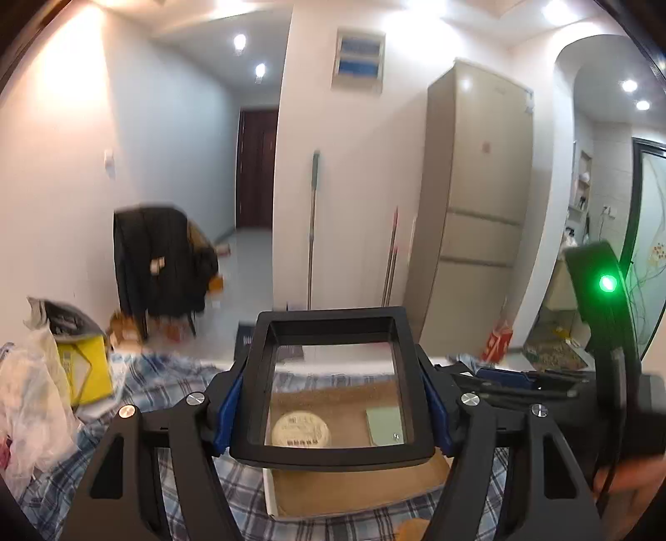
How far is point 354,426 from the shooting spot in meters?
0.326

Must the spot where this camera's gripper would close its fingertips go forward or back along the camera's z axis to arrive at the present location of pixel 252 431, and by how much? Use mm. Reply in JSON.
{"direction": "back", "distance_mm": 56}

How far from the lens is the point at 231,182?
378.8 cm

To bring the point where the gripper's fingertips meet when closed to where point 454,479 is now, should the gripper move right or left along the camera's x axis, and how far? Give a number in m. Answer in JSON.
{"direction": "right", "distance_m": 0.030}

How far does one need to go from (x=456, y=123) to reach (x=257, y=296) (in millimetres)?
1969

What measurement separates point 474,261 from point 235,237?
11.673 ft

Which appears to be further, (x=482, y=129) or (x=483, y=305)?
(x=483, y=305)

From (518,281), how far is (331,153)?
1.524 metres

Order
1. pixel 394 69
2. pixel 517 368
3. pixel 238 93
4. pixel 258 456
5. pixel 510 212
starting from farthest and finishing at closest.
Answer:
1. pixel 238 93
2. pixel 517 368
3. pixel 394 69
4. pixel 510 212
5. pixel 258 456

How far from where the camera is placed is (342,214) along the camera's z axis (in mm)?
1611

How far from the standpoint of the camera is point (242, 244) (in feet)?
11.485

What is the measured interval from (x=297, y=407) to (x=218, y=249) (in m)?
3.110

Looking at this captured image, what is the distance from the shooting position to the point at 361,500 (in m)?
0.220

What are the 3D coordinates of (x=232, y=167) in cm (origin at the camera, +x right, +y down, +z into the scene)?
(-166.4, -189.1, 371.5)

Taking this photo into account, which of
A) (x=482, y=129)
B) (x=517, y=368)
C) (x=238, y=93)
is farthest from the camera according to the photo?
(x=238, y=93)

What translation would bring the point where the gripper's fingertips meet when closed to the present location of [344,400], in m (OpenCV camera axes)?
(0.019, 0.148, 0.230)

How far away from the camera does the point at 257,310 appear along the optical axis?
1964 millimetres

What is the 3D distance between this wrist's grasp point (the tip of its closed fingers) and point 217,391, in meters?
0.067

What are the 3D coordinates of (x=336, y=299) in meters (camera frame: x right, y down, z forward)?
(0.030, 0.129, 1.846)

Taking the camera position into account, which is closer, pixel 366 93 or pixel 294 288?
pixel 366 93

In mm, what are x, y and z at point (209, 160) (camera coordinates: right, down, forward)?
(-1651, -1611, 2871)

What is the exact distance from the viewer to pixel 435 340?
143.2 centimetres

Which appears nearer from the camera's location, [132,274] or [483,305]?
[132,274]

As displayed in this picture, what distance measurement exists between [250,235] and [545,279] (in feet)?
12.972

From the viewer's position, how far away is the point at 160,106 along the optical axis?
1.537 metres

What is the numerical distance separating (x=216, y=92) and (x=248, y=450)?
3920mm

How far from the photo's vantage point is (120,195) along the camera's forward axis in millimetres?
1393
